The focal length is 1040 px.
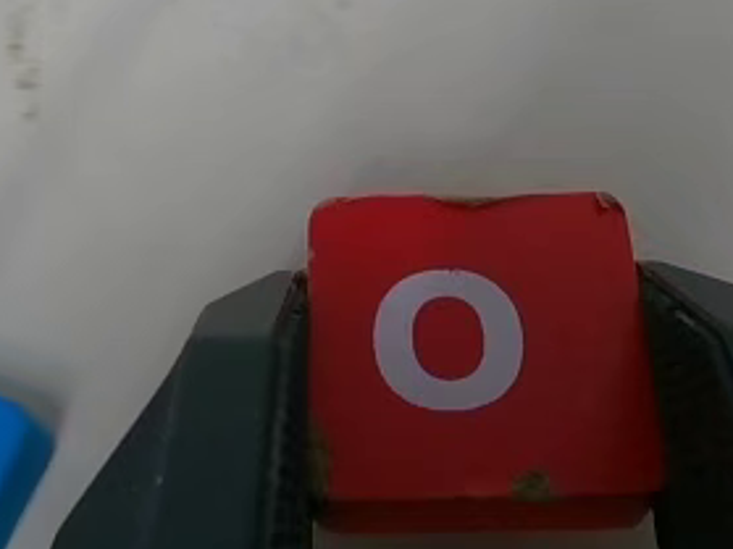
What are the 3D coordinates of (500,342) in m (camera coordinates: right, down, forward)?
(0.012, 0.006, 0.091)

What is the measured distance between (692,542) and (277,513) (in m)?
0.03

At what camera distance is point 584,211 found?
9.6cm

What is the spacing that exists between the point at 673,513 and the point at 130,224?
0.211 feet

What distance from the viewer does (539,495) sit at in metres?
0.09

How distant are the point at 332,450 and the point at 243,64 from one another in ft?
0.18

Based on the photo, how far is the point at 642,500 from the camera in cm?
8.7

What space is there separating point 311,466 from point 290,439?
0.01 meters

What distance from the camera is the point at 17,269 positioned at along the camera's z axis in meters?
0.11

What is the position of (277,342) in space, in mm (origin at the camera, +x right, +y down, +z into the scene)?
(-7, 5, 79)

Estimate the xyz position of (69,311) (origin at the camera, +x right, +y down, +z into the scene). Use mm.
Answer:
(-32, 4, 111)

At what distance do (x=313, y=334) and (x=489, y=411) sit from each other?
17 mm

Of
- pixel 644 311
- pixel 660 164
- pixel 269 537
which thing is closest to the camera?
pixel 269 537

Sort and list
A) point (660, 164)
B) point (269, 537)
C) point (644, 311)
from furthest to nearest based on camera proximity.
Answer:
point (660, 164)
point (644, 311)
point (269, 537)

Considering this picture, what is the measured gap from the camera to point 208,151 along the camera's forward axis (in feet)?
0.39

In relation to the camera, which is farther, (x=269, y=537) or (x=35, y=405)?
(x=35, y=405)

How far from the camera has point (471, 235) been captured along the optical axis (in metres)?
0.10

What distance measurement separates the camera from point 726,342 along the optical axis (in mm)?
77

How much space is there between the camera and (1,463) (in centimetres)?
9.9

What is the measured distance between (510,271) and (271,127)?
0.128 ft

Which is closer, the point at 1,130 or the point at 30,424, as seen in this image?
the point at 30,424

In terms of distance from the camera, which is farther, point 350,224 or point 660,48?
point 660,48

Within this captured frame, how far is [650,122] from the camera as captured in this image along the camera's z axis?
116mm
